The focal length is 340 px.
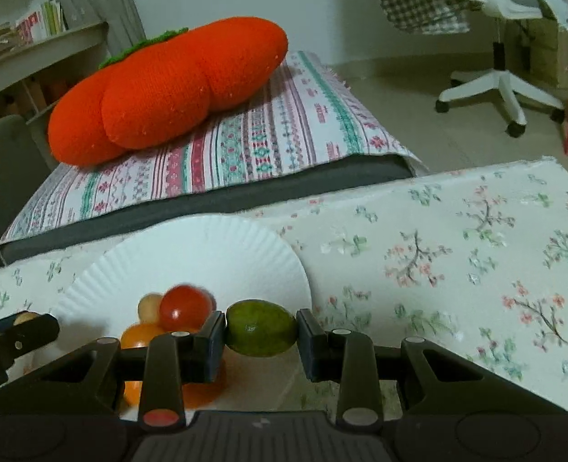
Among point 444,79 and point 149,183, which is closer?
point 149,183

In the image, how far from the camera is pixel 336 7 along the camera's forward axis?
4.660ft

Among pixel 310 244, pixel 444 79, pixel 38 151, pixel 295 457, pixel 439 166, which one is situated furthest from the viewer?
pixel 444 79

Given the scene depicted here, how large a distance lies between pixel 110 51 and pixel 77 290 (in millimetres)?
1732

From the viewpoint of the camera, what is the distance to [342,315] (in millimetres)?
227

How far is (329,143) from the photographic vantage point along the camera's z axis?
0.326 meters

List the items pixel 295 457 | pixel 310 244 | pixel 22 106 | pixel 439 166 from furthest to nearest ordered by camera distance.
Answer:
pixel 22 106 → pixel 439 166 → pixel 310 244 → pixel 295 457

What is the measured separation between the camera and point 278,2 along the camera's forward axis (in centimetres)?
142.0

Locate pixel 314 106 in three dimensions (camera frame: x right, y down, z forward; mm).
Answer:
(36, -139, 362)

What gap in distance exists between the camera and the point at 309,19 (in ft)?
4.838

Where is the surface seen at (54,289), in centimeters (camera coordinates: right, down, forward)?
(-24.7, 6.2, 30.2)

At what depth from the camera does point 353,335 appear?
96mm

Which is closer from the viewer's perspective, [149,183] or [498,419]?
[498,419]

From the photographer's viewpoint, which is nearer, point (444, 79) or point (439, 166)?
point (439, 166)

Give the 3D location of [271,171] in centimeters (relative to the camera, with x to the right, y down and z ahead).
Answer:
(-1.2, -5.9, 33.1)

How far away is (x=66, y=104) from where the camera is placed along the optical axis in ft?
1.155

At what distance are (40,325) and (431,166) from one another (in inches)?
38.72

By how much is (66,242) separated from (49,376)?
1.174 feet

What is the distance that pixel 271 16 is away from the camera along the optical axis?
1.469 m

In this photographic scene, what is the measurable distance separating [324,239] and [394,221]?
6.4cm

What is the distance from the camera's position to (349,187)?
332 mm

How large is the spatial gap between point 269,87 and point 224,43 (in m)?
0.130

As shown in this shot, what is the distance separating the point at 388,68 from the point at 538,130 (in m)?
0.908
